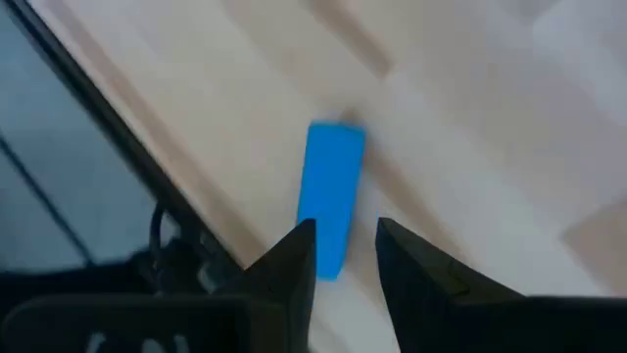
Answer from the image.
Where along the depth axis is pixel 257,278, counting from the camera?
approximately 2.5 inches
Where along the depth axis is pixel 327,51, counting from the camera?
approximately 6.0 inches
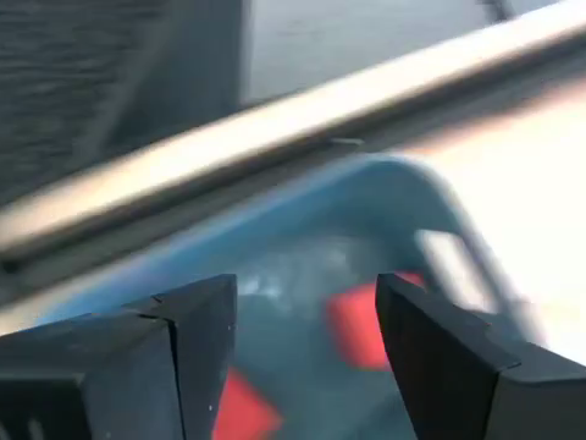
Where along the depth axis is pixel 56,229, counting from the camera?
approximately 6.3 inches
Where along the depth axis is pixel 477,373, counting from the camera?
approximately 2.5 inches
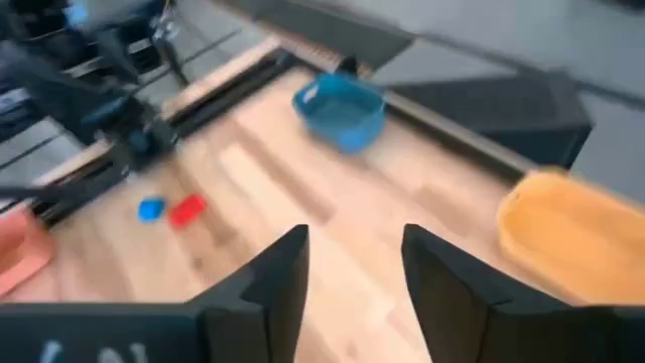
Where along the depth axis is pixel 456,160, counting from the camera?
approximately 19.3 inches
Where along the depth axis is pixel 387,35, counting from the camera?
approximately 81.9 inches
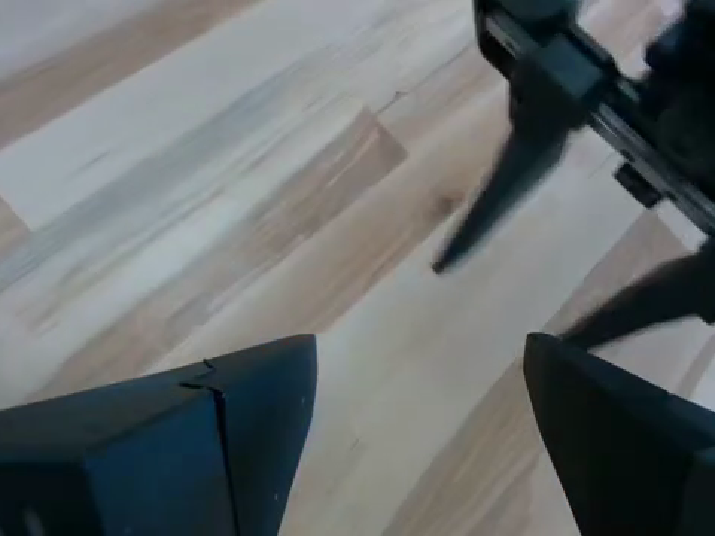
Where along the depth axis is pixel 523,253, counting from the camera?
approximately 11.7 inches
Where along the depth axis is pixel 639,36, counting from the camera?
approximately 14.2 inches
